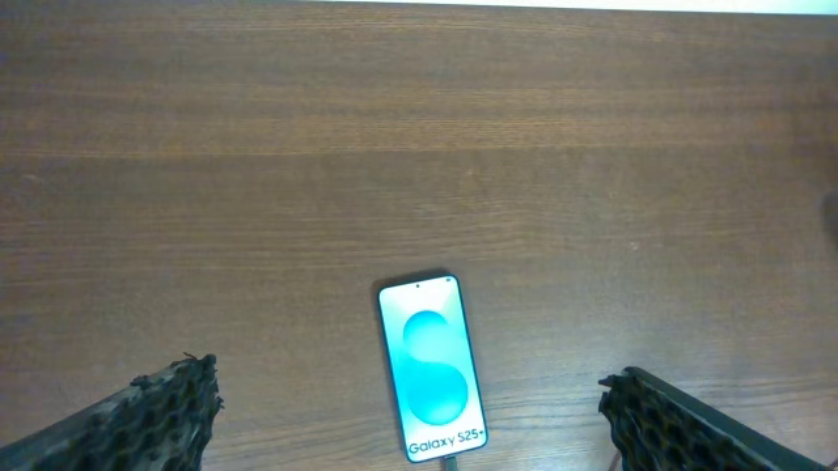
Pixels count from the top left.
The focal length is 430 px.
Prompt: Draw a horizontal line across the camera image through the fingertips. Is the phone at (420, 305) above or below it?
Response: above

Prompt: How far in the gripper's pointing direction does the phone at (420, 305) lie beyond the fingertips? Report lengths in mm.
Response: 246

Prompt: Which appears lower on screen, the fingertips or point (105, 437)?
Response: point (105, 437)

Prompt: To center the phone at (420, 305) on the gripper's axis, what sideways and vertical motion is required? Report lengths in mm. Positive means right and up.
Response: [+1, -153]

